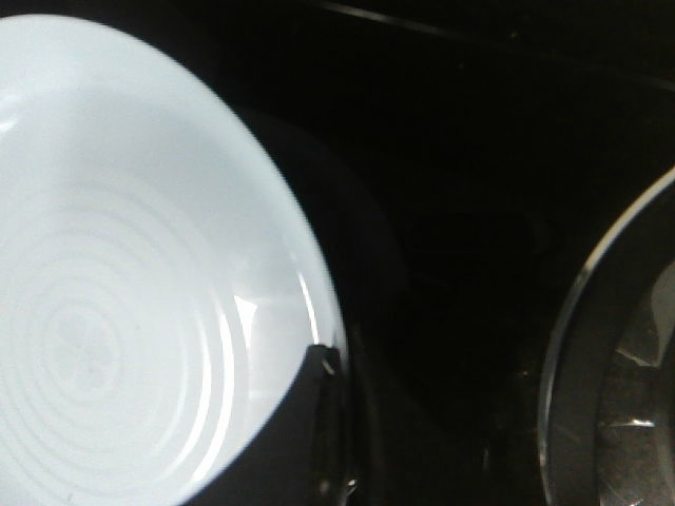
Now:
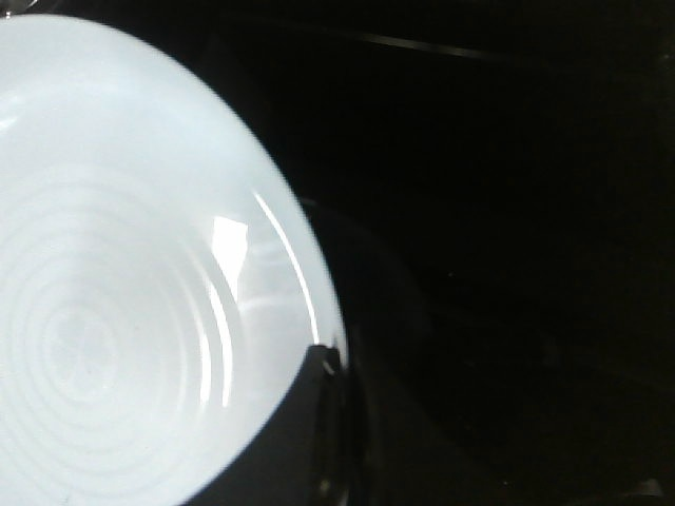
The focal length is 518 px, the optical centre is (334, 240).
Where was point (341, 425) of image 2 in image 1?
on the gripper
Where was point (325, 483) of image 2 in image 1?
on the gripper
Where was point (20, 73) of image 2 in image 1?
out of view
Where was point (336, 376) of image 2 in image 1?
on the gripper
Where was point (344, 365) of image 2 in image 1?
on the gripper
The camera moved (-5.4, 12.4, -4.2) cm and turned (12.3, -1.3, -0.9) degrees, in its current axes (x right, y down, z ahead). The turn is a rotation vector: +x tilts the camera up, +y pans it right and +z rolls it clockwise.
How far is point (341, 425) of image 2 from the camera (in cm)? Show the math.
In image 1: it moves with the camera, so can't triangulate
Estimated depth ≈ 9.2 cm
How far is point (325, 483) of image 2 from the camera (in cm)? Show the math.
In image 1: it moves with the camera, so can't triangulate
Estimated depth ≈ 6.6 cm
